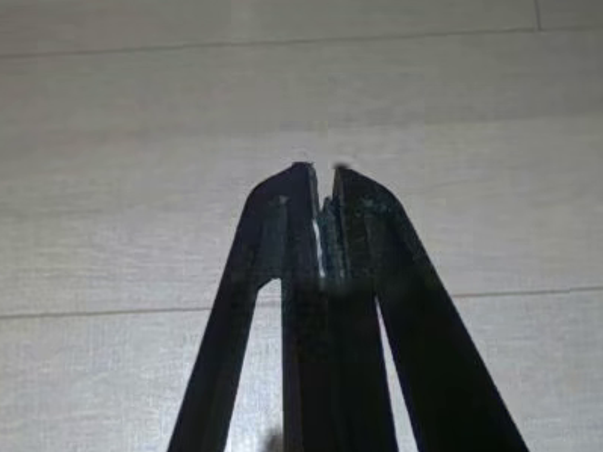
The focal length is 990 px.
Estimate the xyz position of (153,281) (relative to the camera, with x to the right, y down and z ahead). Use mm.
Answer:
(-103, 39, 673)

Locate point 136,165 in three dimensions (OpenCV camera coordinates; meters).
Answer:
(-0.119, -0.043, 0.698)

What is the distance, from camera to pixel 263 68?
0.72 m

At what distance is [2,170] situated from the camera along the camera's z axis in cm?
69.2

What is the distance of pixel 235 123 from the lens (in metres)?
0.71

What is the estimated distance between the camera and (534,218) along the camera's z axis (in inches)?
27.49

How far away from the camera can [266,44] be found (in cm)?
72.9

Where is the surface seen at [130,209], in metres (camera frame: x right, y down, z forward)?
(-0.122, -0.011, 0.688)

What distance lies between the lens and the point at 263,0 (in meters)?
0.74

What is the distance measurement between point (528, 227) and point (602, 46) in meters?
0.15

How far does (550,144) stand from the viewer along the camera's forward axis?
2.347 feet

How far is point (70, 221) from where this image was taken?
2.242 ft

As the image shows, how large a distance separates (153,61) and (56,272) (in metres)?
0.17

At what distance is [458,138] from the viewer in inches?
28.08
